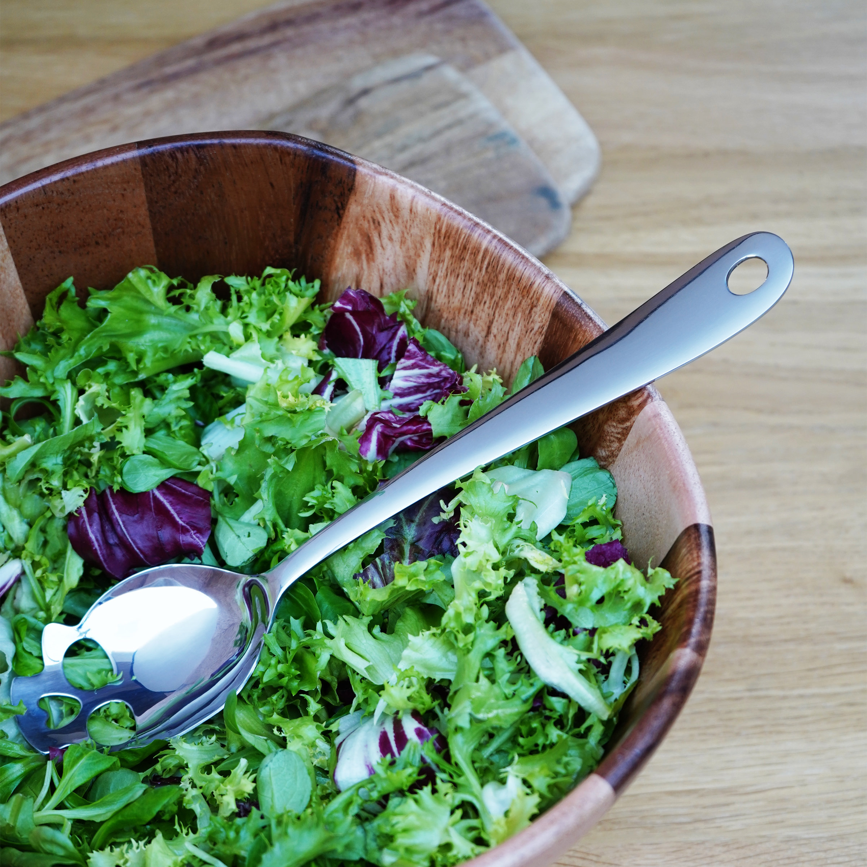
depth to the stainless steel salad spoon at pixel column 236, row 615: 0.375 meters
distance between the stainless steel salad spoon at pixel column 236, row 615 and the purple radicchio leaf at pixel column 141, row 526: 0.039 meters
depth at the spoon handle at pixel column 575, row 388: 0.352 meters
